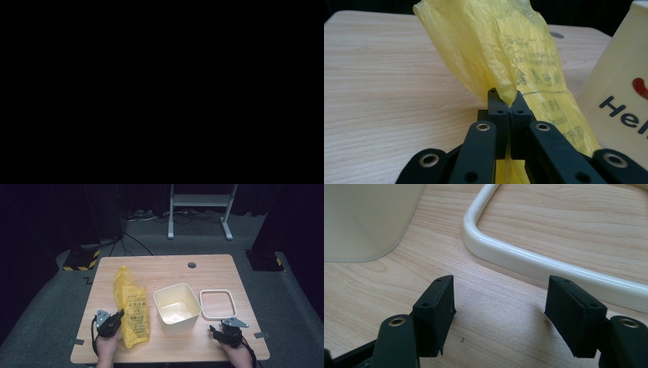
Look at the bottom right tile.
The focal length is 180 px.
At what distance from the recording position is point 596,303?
6.6 centimetres

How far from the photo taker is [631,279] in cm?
12.4

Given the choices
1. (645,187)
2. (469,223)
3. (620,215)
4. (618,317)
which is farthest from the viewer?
(645,187)

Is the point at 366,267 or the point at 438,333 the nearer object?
the point at 438,333

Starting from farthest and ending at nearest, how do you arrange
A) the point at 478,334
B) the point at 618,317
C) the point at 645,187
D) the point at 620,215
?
the point at 645,187 → the point at 620,215 → the point at 478,334 → the point at 618,317

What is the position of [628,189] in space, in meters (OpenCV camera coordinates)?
(0.149, -0.091, 0.182)

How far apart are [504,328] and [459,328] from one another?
27mm

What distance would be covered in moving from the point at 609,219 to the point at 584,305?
0.133 m

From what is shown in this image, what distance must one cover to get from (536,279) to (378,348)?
0.101 meters

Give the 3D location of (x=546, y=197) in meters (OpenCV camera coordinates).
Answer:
(0.061, -0.078, 0.174)

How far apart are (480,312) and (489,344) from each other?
0.068ft

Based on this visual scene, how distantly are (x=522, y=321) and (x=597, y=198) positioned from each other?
0.499 ft

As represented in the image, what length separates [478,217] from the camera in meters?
0.144

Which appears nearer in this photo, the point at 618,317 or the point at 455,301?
the point at 618,317

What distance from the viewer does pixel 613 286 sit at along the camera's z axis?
0.106m

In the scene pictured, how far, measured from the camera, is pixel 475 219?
135 mm

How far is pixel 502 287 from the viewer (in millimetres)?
121

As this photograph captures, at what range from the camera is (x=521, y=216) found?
159mm

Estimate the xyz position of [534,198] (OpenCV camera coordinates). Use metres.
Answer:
(0.048, -0.076, 0.173)

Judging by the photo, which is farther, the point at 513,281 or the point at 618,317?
the point at 513,281

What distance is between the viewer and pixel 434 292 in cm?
7.6

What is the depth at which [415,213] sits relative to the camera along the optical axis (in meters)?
0.162

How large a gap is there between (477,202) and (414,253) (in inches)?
2.57
